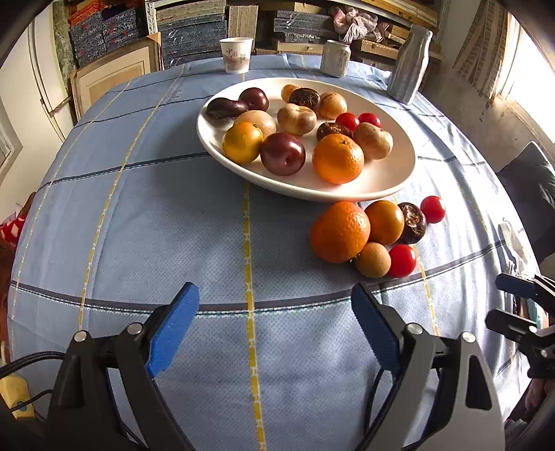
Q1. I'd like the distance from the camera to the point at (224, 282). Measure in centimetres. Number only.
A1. 15.1

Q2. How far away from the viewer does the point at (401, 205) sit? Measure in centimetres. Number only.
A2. 17.7

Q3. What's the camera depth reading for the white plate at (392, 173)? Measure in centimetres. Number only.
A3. 19.8

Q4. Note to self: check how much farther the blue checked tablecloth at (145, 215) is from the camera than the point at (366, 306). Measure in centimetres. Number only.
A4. 8.3

